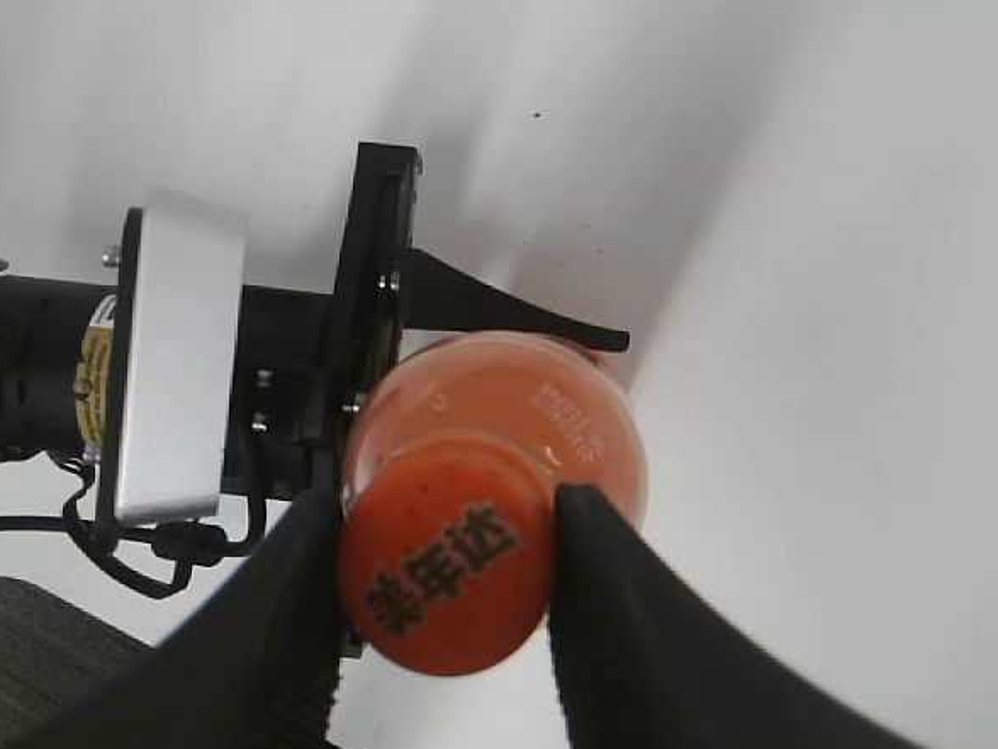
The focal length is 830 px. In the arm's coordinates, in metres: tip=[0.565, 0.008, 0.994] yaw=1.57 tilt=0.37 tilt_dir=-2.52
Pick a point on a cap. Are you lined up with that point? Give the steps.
Cap: at (447, 578)
Going straight down, the gripper lands at: (451, 550)
Gap right in the image ≈ 0.001 m
Gap up in the image ≈ 0.001 m
Image right, in the arm's axes = (cos(yaw), sin(yaw)) = (cos(1.57), sin(1.57)) = (0.001, 1.000)
Image up, in the arm's axes = (-sin(yaw), cos(yaw)) = (-1.000, 0.001)
Move = gap right * image right + gap up * image up = 0.001 * (0.001, 1.000) + 0.001 * (-1.000, 0.001) = (-0.001, 0.001) m
Goal = tip + move = (0.565, 0.008) + (-0.001, 0.001) = (0.564, 0.009) m
Distance to move = sqrt((-0.001)^2 + 0.001^2) = 0.001 m
Lined up (within 0.02 m)? 0.001 < 0.02, so yes
